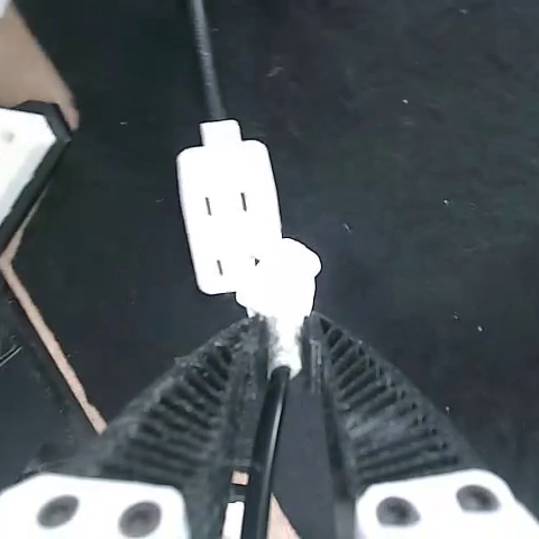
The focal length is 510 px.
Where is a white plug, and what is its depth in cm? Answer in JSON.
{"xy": [226, 182], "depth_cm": 16.2}
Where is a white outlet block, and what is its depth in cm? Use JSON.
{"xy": [5, 145], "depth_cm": 16.2}
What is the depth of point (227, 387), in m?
0.101
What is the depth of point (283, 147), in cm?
17.5
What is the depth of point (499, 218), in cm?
18.4
